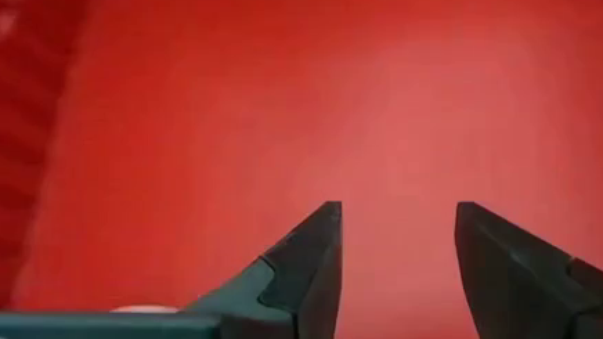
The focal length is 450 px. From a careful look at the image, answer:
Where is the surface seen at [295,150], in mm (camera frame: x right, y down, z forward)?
(-3, -12, 280)

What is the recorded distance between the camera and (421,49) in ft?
0.912

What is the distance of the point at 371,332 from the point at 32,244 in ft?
0.737

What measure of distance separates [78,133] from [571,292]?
34.3 centimetres

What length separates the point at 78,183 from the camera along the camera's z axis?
32.1 centimetres

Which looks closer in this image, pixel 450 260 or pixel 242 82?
pixel 450 260

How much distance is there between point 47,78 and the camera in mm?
340

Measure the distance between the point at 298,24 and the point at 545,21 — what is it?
0.165m

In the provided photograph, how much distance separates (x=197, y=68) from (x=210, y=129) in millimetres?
53

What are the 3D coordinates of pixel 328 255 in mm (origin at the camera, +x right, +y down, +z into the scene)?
(5, 15, 80)

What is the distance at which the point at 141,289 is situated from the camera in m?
0.278

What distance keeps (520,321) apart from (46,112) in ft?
1.135

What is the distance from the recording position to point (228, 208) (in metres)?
0.280

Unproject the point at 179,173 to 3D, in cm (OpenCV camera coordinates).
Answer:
(-7.7, 0.2, 30.0)

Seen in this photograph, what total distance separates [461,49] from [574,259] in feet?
0.744

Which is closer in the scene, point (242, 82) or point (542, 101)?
point (542, 101)

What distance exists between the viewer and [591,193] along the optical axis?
0.711 feet

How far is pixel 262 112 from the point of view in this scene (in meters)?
0.297

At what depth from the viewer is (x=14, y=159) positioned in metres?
0.308

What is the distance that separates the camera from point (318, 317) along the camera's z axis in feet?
0.240

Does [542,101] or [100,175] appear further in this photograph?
[100,175]
